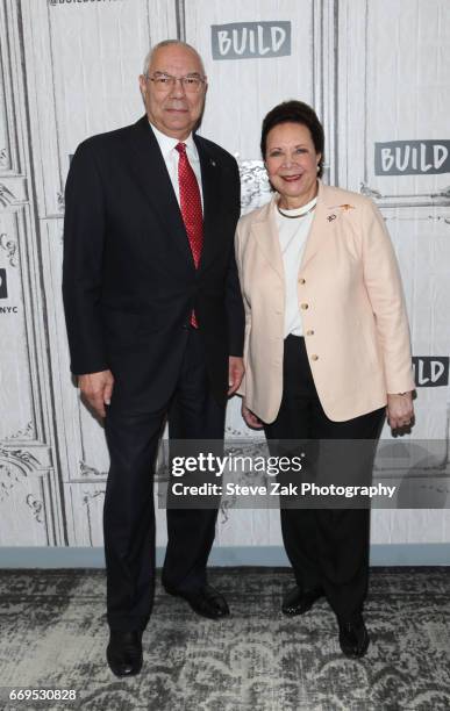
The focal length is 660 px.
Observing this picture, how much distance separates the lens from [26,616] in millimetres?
2510

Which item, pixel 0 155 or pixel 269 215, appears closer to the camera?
pixel 269 215

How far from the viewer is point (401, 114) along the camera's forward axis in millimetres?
2518

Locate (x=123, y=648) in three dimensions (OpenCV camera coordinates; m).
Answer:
(-0.33, 0.96, 2.18)

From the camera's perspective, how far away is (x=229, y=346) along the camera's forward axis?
93.7 inches

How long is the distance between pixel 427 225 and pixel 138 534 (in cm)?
159

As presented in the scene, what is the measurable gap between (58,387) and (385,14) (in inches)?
76.1

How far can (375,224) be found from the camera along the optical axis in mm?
2068

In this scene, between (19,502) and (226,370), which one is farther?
(19,502)

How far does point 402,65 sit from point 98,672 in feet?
7.87

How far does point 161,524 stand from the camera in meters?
2.90

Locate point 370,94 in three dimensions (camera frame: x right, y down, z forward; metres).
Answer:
(0.55, -0.99, 2.51)

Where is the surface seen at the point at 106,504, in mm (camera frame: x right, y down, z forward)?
(-390, 491, 2184)

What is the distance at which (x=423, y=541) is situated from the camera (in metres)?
2.88

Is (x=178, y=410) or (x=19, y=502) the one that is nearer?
(x=178, y=410)

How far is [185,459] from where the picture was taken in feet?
8.34

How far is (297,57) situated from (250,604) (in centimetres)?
208

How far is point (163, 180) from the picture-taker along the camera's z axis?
2070 mm

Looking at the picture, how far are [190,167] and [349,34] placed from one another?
0.88 meters

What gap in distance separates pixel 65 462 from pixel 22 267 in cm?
85

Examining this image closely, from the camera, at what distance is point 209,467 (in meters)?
2.58
